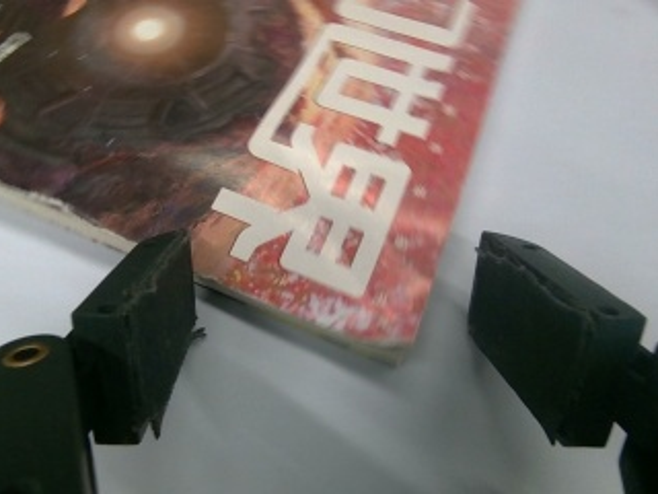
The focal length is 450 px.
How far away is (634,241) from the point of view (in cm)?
12.2

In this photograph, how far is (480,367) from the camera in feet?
0.342

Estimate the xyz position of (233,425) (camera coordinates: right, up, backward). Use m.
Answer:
(-0.021, -0.038, -0.094)

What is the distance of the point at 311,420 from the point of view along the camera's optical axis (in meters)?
0.096

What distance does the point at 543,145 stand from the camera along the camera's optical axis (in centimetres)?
13.3

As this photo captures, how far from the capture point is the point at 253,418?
0.095 metres

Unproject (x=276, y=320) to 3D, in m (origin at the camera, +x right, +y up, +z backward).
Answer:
(-0.012, -0.017, -0.105)

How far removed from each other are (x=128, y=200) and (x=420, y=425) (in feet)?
0.281

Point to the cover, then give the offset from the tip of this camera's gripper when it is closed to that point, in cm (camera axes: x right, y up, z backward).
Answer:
[274,132], offset (-1.6, 3.7, -0.8)

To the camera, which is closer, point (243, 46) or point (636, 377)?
point (636, 377)

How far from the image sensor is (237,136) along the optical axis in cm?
11.8

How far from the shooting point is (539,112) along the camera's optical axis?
0.453 ft

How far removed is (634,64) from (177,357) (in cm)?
16.3

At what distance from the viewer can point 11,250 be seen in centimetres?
10.6

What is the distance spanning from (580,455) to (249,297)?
0.255 ft

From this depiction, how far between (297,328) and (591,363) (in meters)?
0.059

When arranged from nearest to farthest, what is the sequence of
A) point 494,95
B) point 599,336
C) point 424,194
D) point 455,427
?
point 599,336, point 455,427, point 424,194, point 494,95

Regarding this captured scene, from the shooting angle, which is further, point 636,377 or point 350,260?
point 350,260
